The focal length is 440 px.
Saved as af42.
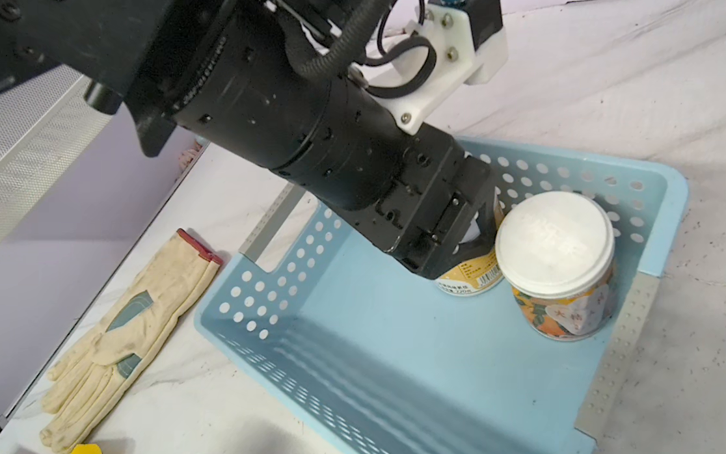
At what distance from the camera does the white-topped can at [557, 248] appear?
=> 0.240 metres
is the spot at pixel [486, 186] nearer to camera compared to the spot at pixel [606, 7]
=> yes
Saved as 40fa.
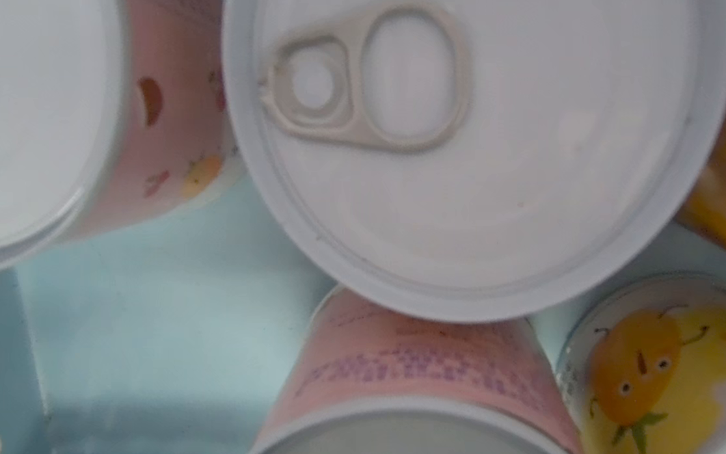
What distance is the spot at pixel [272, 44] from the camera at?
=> 0.072 metres
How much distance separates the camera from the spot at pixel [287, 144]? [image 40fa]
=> 0.075 metres
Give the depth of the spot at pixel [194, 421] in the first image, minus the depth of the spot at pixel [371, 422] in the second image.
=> 0.350 metres
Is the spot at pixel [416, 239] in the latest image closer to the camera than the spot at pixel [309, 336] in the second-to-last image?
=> yes
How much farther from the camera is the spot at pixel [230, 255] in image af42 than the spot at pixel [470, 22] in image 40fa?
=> 0.474 metres
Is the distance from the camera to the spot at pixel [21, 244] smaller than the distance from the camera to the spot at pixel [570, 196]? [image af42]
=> no
